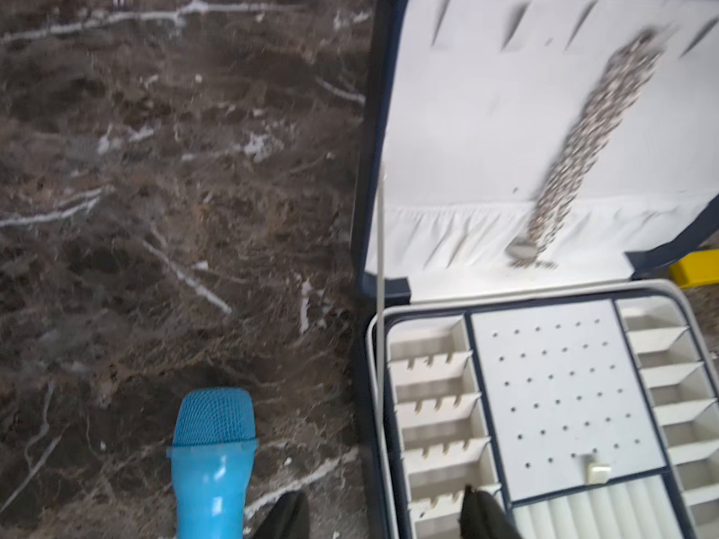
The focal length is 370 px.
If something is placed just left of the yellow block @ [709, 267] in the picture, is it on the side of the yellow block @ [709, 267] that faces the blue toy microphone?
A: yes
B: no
A: yes
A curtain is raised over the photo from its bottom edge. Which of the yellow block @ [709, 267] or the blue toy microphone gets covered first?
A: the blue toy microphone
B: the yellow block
A: the blue toy microphone
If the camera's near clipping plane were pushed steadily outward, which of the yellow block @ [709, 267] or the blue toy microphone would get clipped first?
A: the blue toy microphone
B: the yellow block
A: the blue toy microphone
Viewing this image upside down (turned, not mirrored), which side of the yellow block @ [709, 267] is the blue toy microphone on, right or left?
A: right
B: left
A: right
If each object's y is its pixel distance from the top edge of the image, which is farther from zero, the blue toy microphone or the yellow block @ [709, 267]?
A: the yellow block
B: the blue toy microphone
B: the blue toy microphone
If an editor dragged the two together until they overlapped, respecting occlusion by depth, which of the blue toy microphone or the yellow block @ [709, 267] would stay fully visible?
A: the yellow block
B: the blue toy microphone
B: the blue toy microphone
